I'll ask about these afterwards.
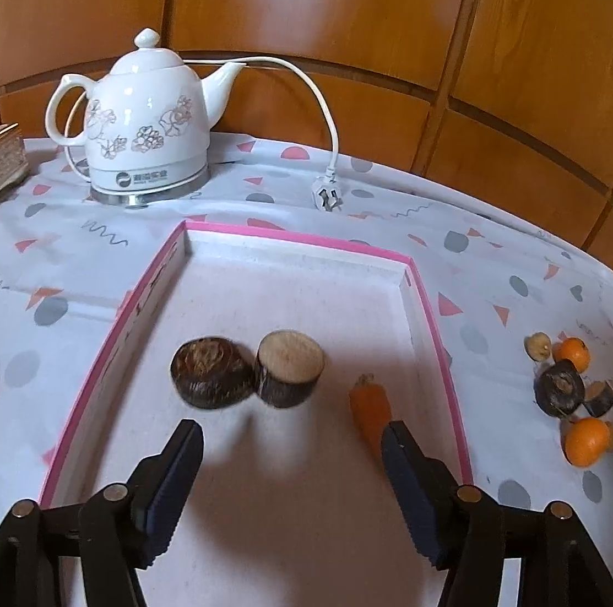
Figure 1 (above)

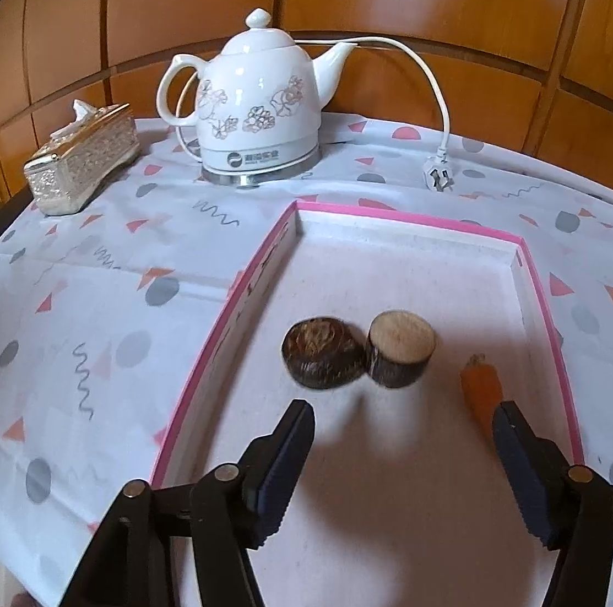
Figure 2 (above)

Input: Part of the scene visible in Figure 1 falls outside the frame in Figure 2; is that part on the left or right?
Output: Right.
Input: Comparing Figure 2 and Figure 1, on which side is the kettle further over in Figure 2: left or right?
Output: Right.
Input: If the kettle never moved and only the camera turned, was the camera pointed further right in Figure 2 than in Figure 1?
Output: No.
